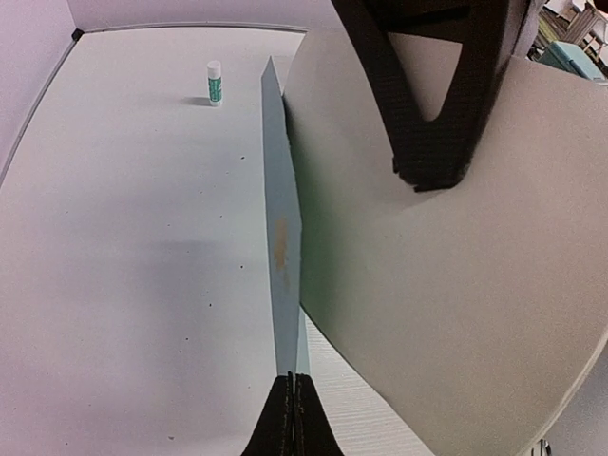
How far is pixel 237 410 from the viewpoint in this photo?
0.316 metres

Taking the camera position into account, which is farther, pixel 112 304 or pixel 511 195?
pixel 112 304

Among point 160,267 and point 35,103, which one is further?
point 35,103

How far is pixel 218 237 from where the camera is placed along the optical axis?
397 mm

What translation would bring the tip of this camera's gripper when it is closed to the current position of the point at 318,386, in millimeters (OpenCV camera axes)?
(27, 134, 246)

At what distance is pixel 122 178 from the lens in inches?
16.25

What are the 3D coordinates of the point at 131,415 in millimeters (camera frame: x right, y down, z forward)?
(-188, 221, 293)

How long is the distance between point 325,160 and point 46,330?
417 millimetres

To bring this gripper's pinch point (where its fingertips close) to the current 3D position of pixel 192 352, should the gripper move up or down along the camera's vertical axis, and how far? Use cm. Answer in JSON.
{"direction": "down", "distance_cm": 9.5}

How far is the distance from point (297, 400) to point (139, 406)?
329mm

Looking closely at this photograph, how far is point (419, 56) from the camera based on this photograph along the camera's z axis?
82mm

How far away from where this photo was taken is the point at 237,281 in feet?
1.239

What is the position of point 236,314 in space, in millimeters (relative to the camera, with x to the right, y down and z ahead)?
(-68, 106, 361)

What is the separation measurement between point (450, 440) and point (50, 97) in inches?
27.64

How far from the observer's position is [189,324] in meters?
0.349

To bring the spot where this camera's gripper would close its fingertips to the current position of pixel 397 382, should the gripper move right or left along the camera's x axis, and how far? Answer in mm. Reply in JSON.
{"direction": "right", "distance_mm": 28}

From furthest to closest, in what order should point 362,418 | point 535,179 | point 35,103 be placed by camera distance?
point 35,103 → point 362,418 → point 535,179

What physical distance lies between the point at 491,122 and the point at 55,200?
0.509m

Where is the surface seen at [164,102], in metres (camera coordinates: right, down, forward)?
(-0.213, -0.198, 0.477)

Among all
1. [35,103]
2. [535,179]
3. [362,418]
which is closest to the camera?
[535,179]

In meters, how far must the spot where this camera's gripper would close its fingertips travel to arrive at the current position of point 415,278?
0.051

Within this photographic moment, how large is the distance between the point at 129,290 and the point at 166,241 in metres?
0.077

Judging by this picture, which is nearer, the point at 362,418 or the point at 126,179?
the point at 362,418

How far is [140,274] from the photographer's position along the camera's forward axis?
0.364m

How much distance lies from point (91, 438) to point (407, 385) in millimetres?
395

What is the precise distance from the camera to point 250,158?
17.74 inches

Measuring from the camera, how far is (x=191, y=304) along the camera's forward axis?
359 millimetres
